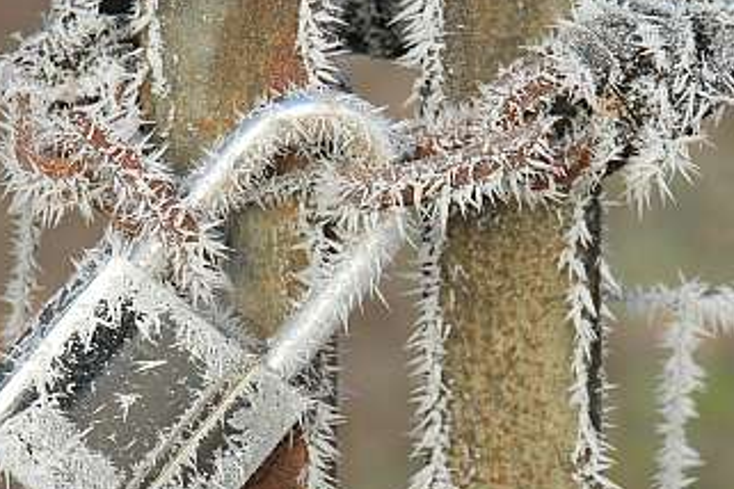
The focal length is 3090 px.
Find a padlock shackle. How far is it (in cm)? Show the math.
Location: (257, 158)
Edge pixels: (291, 94), (321, 348)
Apparent size = sqrt((321 - 291)^2 + (348 - 94)^2) = 256 px
Physical size ≈ 3.7 cm
Distance from the camera = focal length * physical size / apparent size = 3090 * 3.7 / 256 = 44.7 cm
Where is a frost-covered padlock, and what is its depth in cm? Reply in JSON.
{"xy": [172, 366], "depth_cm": 44.4}
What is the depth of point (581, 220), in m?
0.460
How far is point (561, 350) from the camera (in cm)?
46.1
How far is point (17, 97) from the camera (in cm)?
46.1
